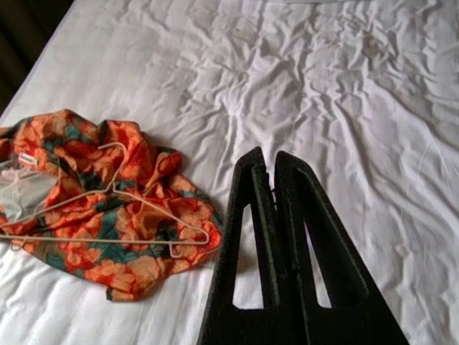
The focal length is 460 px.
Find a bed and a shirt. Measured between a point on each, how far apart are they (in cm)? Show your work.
Bed: at (421, 139), depth ≈ 82.2 cm
Shirt: at (78, 204), depth ≈ 87.5 cm
Gap across the image ≈ 63.8 cm
Depth gap = 87.5 − 82.2 = 5.3 cm
Distance = √(gap across the image² + depth gap²) = √(63.8² + 5.3²) = 64.0 cm
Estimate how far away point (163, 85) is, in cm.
104.1
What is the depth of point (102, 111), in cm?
103.1
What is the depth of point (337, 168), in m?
0.828
